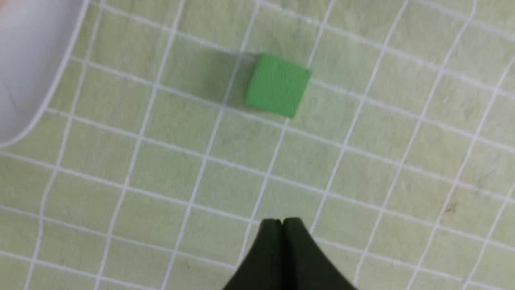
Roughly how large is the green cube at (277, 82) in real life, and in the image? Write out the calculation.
Real size ≈ 3.3 cm
Endpoints: (267, 111), (286, 61)
Size in pixels = √((286 − 267)² + (111 − 61)²) = 53 px
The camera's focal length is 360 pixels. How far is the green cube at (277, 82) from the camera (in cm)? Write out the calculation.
Depth = focal length × real size ÷ size in pixels = 360 × 3.3 ÷ 53 = 22.4 cm
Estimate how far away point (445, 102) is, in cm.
27.5
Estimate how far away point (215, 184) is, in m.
0.270
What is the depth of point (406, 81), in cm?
26.9
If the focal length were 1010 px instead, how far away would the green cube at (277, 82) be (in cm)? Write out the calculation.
Depth = focal length × real size ÷ size in pixels = 1010 × 3.3 ÷ 53 = 62.9 cm
